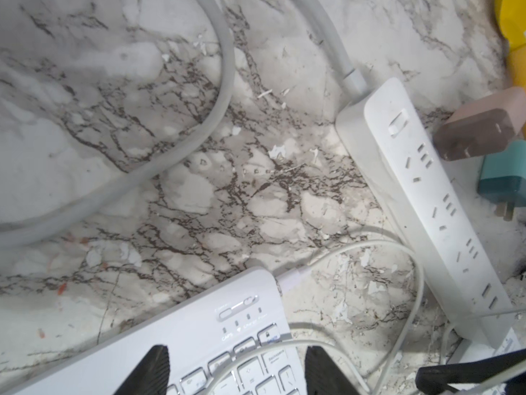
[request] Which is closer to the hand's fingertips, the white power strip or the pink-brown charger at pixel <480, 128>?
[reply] The white power strip.
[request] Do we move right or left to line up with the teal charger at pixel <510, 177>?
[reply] Right.
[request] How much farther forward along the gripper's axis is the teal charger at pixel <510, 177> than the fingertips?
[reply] 13.4 cm.
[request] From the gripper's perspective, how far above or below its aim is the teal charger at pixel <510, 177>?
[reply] 2.4 cm up.
